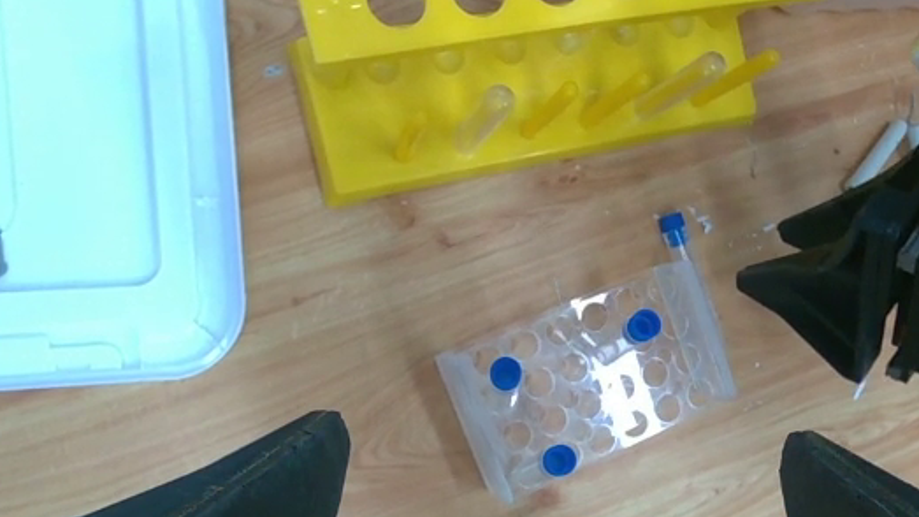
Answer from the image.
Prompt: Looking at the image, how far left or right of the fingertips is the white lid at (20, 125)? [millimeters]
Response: 234 millimeters left.

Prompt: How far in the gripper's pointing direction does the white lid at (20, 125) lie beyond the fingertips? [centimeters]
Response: Roughly 18.9 centimeters.

